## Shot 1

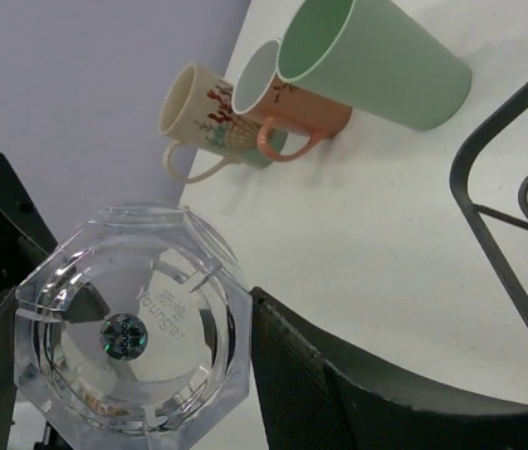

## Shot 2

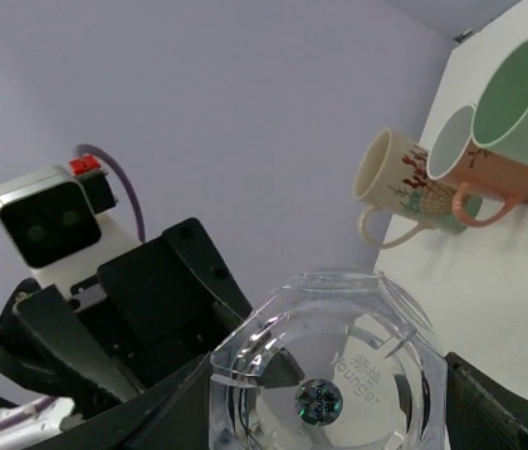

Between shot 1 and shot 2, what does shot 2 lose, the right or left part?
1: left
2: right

2

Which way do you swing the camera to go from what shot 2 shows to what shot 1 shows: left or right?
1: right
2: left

1

